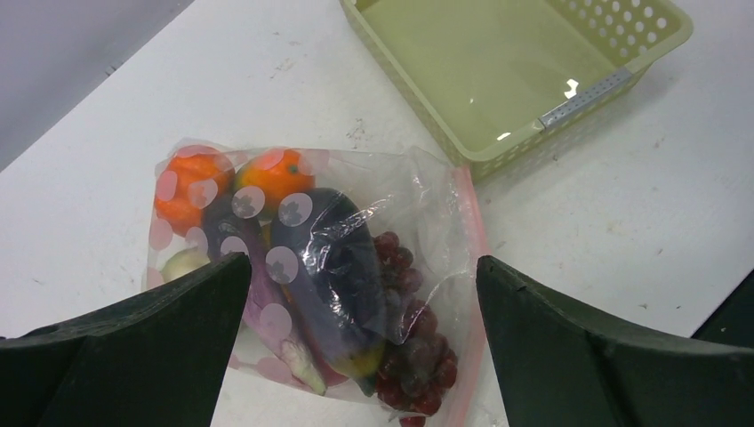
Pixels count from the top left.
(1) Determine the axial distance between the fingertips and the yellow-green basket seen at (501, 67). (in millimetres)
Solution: 308
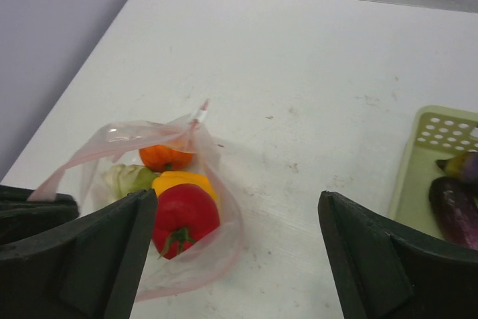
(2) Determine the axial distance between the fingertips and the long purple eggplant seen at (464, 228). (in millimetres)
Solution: 63
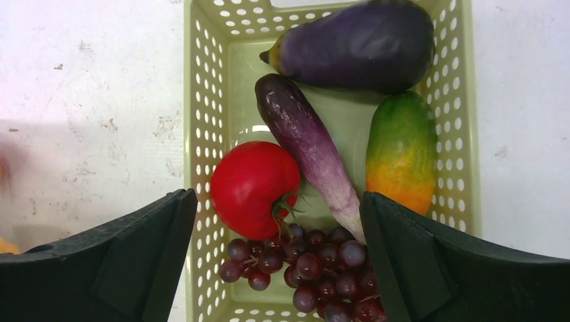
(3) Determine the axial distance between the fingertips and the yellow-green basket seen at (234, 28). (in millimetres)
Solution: 189
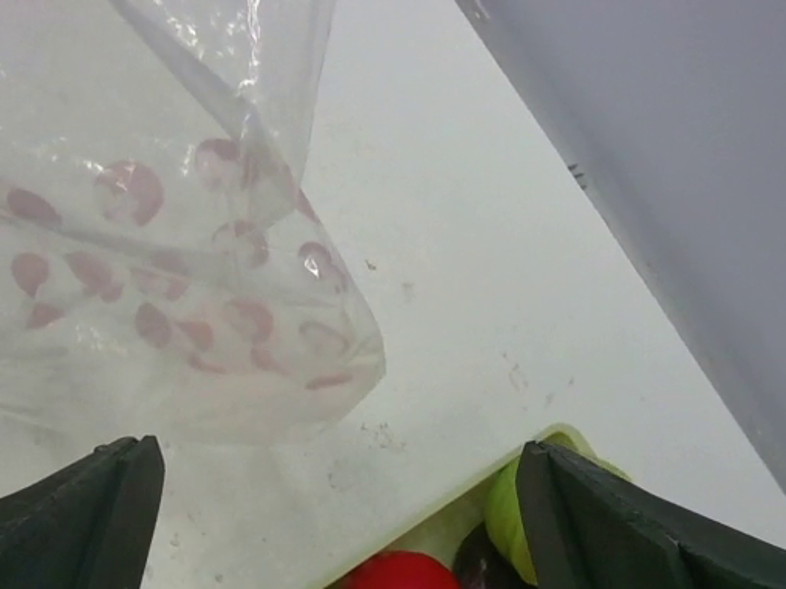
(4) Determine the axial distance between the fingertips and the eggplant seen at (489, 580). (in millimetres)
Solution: 96
